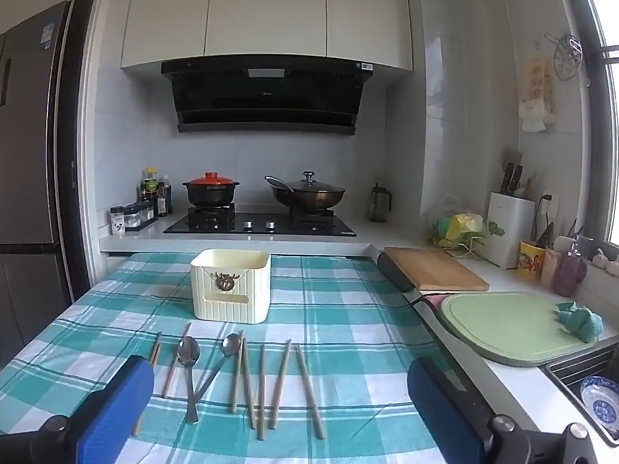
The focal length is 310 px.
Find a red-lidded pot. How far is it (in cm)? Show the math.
Location: (210, 190)
Opposite edges: (187, 189), (234, 189)
Size in pixels = 234 - 187 = 47 px
Physical size ≈ 20.6 cm
Distance from the camera = focal length * physical size / size in pixels = 310 * 20.6 / 47 = 135.9 cm
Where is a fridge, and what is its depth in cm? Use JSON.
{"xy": [20, 225], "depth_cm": 97.5}
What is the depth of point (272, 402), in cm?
43.4
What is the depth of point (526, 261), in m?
0.779
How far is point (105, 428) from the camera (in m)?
0.073
